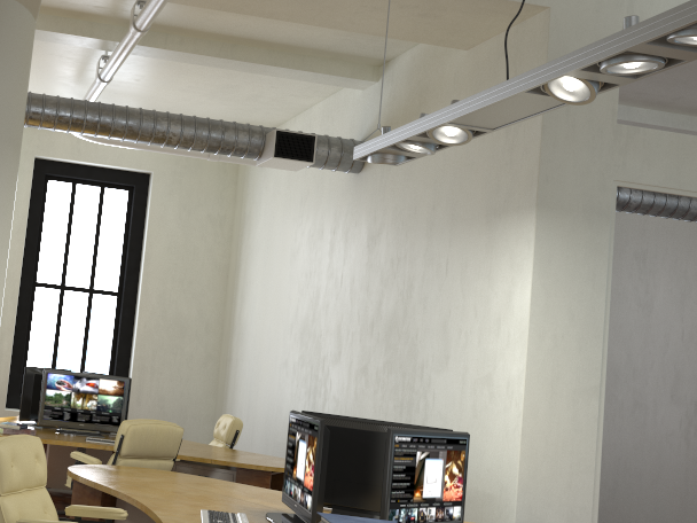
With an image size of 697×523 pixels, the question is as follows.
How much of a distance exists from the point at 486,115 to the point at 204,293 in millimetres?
8463

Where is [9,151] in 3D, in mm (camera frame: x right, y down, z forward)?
(-2135, -711, 6273)

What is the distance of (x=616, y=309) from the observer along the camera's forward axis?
1423 cm

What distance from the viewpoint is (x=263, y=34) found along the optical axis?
9.13 meters

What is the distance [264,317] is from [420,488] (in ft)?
23.2

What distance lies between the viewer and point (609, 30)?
763 cm

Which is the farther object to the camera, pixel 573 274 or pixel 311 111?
pixel 311 111

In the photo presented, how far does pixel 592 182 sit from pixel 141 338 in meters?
7.18

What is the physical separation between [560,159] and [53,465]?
571 centimetres

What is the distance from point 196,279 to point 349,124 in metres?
3.93

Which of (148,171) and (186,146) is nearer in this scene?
(186,146)

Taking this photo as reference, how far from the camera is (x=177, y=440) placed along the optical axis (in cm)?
793

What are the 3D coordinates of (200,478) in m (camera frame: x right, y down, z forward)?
(-0.95, 1.43, 6.70)

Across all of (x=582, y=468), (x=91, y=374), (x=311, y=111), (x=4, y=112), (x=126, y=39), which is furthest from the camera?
(x=311, y=111)

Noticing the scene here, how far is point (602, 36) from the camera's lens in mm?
7610

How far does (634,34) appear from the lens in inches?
171

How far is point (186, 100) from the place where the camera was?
1147 centimetres

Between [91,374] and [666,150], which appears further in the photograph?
[91,374]

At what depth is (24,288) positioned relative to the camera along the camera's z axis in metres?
12.7

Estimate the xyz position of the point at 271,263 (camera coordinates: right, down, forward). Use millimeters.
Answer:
(-888, 20, 12092)

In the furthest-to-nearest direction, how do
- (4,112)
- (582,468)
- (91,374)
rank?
(91,374)
(582,468)
(4,112)

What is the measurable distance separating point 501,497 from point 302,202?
493 centimetres

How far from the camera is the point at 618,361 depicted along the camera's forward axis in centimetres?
1406
